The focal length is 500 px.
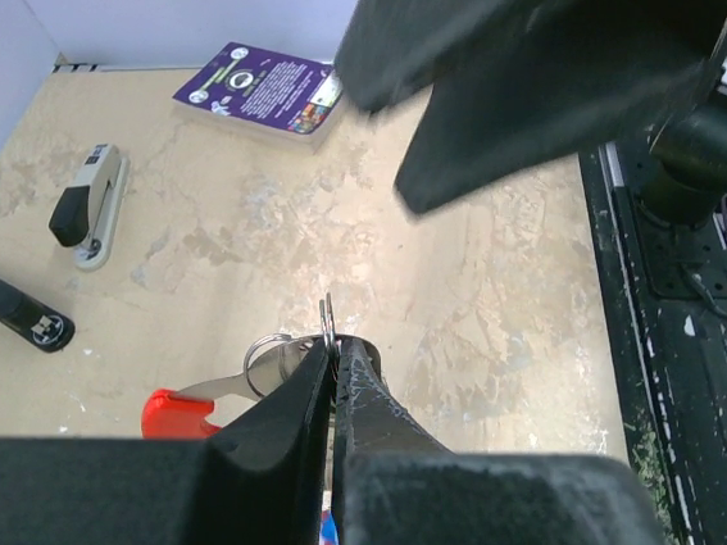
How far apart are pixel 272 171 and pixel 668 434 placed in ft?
1.496

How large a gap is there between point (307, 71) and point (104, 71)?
32.1cm

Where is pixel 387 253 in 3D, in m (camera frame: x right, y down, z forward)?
(0.024, -0.019, 0.496)

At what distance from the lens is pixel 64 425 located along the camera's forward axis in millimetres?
437

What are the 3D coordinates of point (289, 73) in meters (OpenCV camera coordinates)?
(-0.093, -0.248, 0.619)

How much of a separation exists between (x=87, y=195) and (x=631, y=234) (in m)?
0.546

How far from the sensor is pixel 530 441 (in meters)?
0.394

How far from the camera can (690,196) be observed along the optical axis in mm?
431

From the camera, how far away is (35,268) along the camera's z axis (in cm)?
52.9

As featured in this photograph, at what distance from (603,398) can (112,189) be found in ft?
1.782

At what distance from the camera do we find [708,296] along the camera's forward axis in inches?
16.86

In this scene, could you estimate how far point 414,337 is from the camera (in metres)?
0.448

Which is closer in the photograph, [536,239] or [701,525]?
[701,525]

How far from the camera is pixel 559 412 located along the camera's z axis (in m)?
0.404

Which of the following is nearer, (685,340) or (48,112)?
(685,340)

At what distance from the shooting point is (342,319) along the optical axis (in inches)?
18.23

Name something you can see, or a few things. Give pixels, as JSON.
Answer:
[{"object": "keyring", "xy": [251, 364]}]
